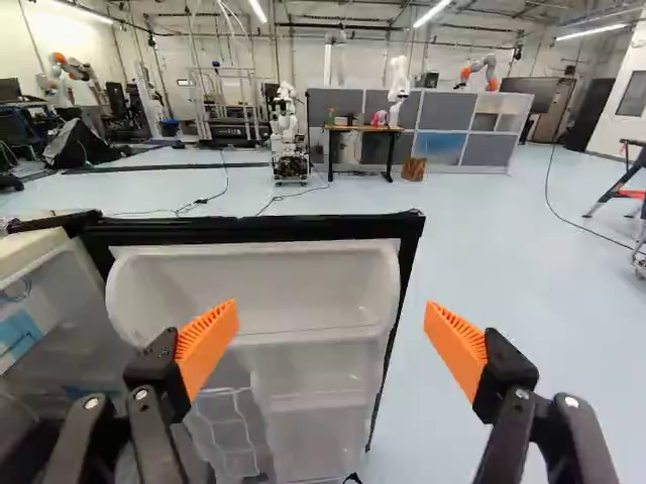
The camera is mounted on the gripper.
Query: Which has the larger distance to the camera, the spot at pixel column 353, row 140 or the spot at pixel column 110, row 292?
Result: The spot at pixel column 353, row 140, I'd say.
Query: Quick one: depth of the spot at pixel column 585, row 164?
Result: It's 5.00 m away.
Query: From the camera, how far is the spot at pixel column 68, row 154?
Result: 3.54 m, roughly.
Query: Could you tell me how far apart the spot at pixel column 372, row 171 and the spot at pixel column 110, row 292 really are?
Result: 3.91 m
